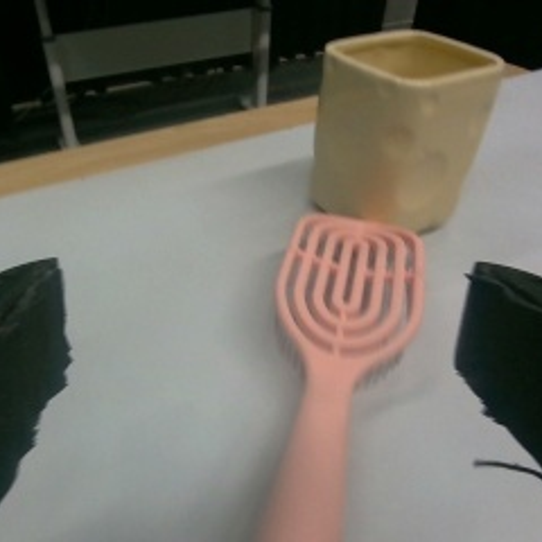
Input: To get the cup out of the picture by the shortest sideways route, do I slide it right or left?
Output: right
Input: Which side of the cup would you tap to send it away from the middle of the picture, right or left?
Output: left
